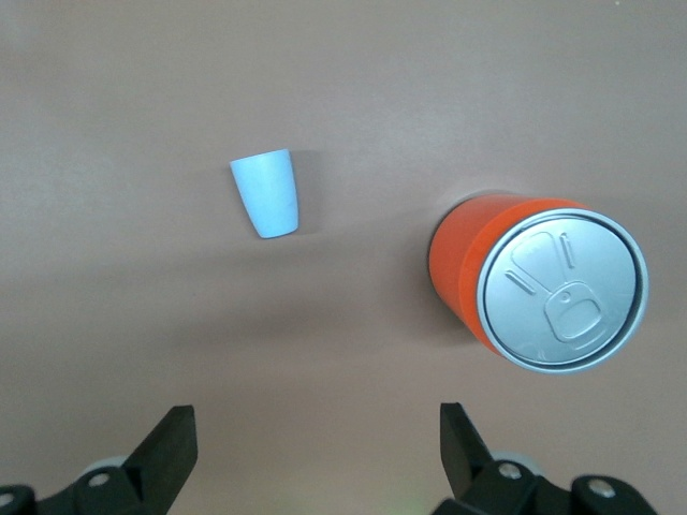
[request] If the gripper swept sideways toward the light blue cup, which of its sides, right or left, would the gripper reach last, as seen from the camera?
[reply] Left
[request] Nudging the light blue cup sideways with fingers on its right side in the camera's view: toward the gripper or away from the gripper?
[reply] Away from the gripper
